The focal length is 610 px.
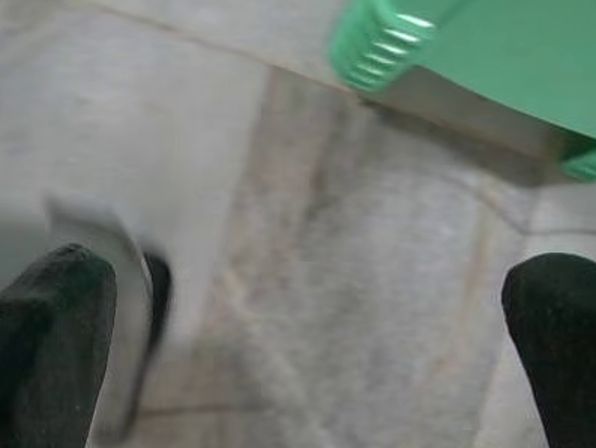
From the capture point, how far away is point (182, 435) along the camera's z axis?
0.621 metres

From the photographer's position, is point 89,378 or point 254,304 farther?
point 254,304

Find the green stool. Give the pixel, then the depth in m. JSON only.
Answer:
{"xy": [530, 14], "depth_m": 0.382}

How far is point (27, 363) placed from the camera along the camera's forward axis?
6.4 cm

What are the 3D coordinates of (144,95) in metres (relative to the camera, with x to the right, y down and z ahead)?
(-0.158, -0.132, 0.610)

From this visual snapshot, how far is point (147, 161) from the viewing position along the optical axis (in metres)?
0.612

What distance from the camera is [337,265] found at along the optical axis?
0.641 metres

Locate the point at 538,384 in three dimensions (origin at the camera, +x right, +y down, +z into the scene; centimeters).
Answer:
(3.7, 2.5, 9.4)

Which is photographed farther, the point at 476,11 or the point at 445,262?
the point at 445,262

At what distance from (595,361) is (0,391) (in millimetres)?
70

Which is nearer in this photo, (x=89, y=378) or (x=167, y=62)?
(x=89, y=378)

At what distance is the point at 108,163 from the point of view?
606mm

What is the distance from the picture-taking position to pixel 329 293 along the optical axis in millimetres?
640

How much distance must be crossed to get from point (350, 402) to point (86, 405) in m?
0.587

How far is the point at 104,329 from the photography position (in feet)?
0.321

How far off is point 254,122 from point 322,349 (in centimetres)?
24.9

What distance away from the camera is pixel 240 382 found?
2.062ft

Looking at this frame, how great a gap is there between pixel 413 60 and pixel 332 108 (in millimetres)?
147
